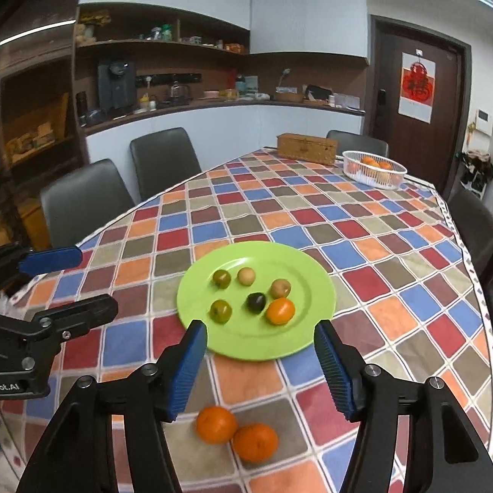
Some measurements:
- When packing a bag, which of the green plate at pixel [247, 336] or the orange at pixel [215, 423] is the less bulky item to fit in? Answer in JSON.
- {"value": "the orange"}
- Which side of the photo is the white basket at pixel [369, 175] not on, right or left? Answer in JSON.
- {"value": "left"}
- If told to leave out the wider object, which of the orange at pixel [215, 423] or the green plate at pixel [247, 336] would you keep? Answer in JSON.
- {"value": "the orange"}
